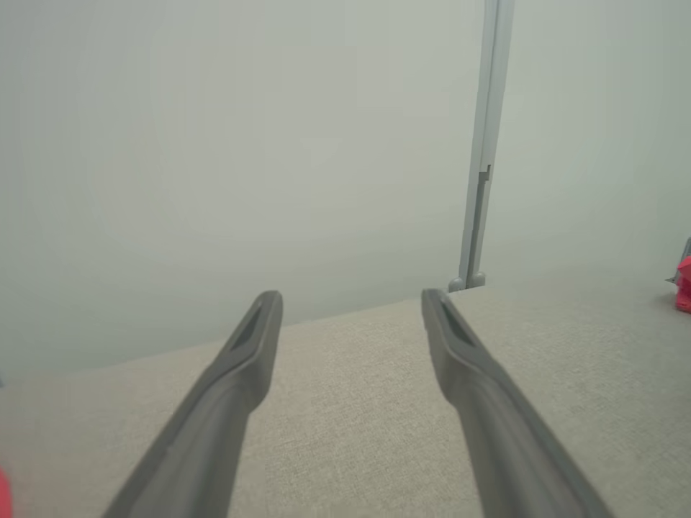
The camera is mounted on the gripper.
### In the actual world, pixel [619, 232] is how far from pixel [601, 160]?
256 millimetres

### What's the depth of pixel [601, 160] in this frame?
876 millimetres

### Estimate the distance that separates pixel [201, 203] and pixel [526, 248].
764 millimetres

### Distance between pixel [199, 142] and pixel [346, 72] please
272 millimetres

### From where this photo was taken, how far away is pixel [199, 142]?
575 millimetres

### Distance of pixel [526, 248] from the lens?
892 millimetres

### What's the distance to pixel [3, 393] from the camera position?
331 millimetres

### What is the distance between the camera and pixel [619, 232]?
993 millimetres

